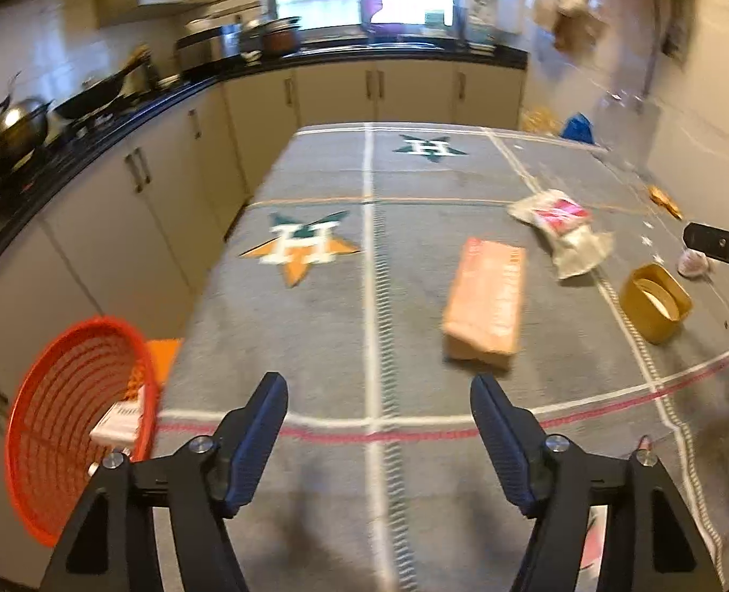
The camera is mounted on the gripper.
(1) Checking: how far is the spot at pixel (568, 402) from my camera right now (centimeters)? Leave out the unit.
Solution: 17.2
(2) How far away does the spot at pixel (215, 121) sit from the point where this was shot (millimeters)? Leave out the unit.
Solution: 1238
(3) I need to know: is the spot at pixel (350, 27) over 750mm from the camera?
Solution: Yes.
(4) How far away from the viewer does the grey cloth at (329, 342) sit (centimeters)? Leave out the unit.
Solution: 21.4
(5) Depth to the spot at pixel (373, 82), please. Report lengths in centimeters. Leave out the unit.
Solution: 125.4
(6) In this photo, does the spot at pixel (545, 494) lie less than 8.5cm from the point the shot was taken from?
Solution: Yes.
